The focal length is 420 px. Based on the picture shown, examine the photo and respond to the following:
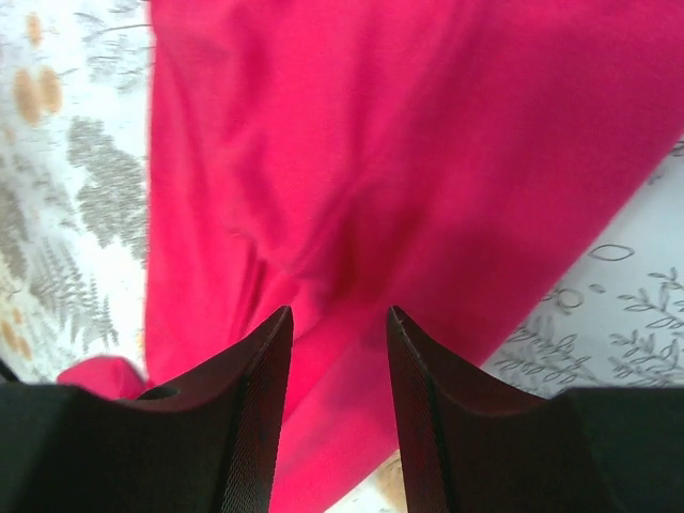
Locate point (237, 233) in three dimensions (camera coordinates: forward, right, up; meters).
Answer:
(0.194, -0.048, 0.013)

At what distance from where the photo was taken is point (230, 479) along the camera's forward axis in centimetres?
6.8

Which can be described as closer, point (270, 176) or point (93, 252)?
point (270, 176)

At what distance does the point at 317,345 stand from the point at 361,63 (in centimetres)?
11.7

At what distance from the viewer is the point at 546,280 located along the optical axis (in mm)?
133

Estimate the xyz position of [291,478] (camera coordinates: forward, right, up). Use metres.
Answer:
(0.216, -0.027, -0.113)

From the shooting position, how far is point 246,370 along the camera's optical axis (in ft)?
0.288

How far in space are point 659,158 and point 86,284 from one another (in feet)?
1.190

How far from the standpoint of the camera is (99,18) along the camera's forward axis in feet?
0.765

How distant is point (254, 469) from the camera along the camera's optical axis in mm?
85

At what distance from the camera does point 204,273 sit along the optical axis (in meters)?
0.225

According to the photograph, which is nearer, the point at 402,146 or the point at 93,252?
the point at 402,146

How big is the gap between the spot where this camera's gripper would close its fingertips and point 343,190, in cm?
4.7

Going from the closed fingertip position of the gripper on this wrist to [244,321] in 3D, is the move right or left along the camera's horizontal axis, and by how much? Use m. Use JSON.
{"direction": "left", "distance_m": 0.048}

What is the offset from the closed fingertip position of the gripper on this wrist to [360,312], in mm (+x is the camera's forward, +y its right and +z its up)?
(27, 9, -2)

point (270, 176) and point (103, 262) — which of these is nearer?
point (270, 176)

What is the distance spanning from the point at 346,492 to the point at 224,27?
0.215 meters

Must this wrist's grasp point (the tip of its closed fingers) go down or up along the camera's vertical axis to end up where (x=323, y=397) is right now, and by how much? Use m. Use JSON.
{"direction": "down", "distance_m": 0.043}

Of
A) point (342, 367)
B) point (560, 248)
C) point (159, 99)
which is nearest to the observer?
point (560, 248)

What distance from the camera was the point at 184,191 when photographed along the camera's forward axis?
21.9cm

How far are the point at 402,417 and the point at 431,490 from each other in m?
0.035

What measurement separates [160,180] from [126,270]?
0.295ft

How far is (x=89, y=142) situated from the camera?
27.2 centimetres

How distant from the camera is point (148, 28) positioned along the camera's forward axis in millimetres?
212

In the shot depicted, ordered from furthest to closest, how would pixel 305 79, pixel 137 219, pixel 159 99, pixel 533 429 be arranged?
pixel 137 219 → pixel 159 99 → pixel 305 79 → pixel 533 429

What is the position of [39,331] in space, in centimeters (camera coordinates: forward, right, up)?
(41.5, -30.4, -7.1)

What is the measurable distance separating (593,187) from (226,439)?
0.115 meters
